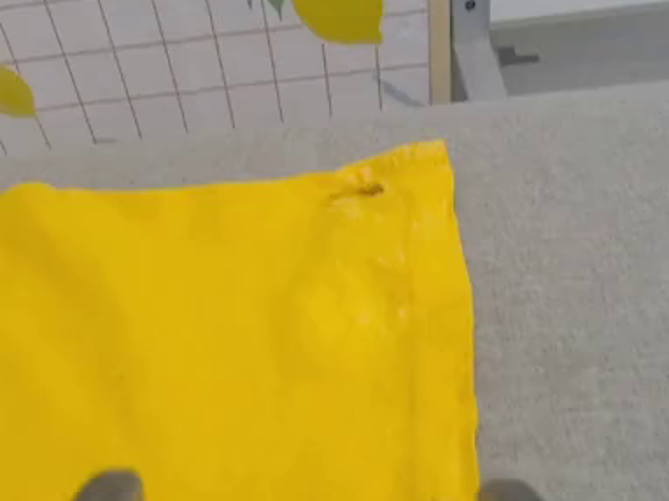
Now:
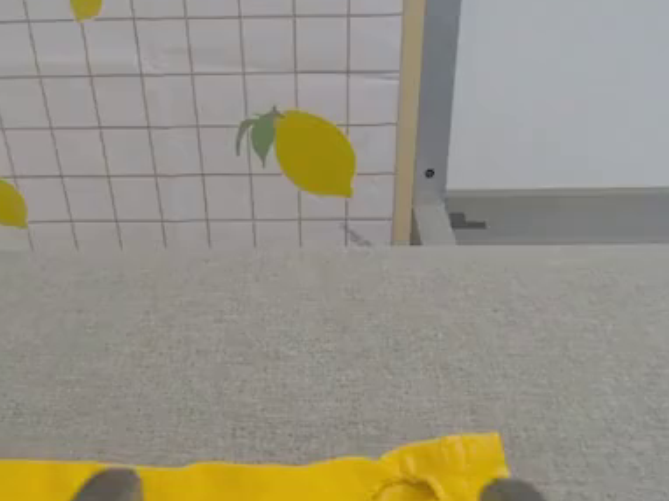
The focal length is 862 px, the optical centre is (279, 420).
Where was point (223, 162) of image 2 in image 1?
[235, 18]
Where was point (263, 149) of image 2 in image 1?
out of view
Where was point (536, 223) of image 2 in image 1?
[596, 50]
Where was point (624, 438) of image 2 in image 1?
out of view
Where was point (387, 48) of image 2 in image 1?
out of view
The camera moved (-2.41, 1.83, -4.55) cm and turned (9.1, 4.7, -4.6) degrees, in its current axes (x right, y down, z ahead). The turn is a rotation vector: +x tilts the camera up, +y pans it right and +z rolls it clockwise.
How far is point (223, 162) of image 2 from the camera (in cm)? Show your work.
Same point in image 1: (235, 18)
Lens distortion: small
With the camera's turn undone = (235, 18) rotated by (-9.1, -4.7, 4.6) degrees = (194, 168)
Disparity in x = 194 - 223 = -29 px
Pixels from centre = 194 - 279 = -85 px
Depth = (focal length * move right - pixels from centre * move ahead) / disparity = (862 * (-2.41) - (-85) * (-4.55)) / (-29) = (-2077.42 - 386.75) / (-29) = -2464.17 / (-29) = 85.0 cm
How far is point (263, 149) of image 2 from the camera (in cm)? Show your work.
Same point in image 1: out of view, so can't triangulate
Depth by eye ~ 85.2 cm
